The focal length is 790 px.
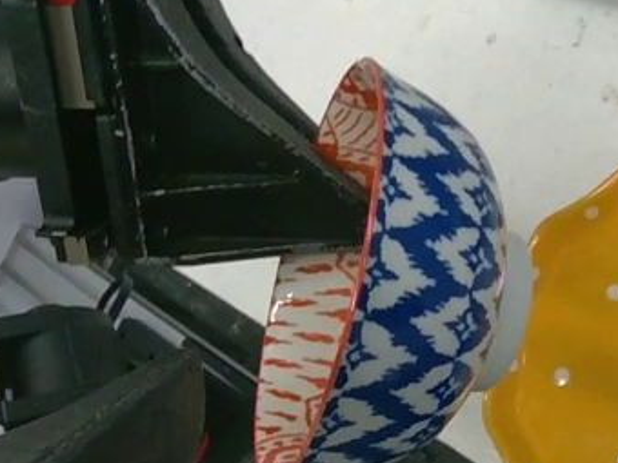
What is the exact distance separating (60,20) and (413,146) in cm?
11.5

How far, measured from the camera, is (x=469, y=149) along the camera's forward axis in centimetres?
18.9

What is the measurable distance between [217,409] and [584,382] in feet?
0.920

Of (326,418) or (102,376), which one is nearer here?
(326,418)

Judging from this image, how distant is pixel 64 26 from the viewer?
0.234 m

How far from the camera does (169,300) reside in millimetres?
627

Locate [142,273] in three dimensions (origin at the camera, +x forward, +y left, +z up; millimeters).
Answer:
(658, 129, -34)

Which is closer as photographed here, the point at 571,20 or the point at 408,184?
the point at 408,184

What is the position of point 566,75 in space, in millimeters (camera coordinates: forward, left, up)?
(467, -157, 95)

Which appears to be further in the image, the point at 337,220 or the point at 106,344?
the point at 106,344

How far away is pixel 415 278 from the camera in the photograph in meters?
0.165

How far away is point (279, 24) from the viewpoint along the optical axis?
0.643m

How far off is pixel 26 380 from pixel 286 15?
1.123 ft

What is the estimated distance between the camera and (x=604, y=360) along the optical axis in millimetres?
355

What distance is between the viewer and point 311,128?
0.861ft

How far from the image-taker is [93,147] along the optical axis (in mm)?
254

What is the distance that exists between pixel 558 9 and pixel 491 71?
5.6cm
